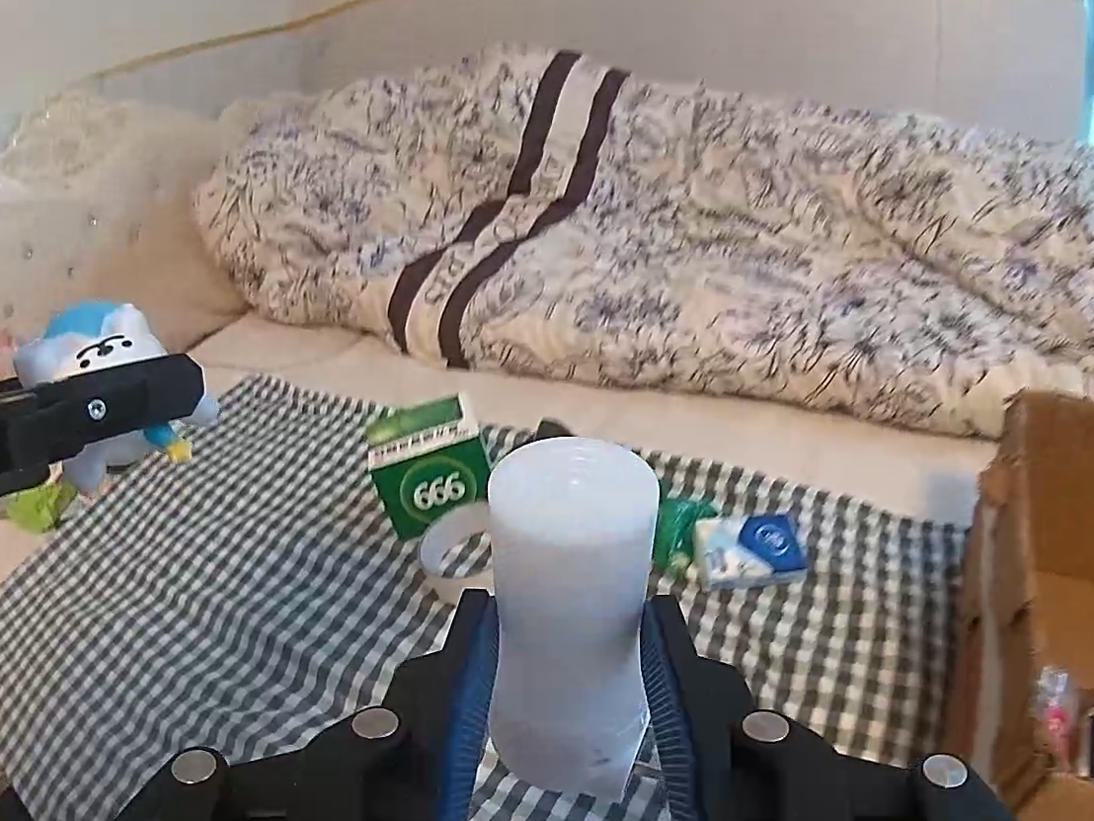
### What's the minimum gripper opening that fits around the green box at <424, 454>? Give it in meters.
0.090 m

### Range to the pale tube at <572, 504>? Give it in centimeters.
10.9 cm

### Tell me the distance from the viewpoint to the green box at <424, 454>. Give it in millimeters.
452 mm

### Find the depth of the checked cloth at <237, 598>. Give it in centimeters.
44.5 cm

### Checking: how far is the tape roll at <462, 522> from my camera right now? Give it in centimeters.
47.5 cm

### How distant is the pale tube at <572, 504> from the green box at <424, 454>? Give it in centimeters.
36.0 cm

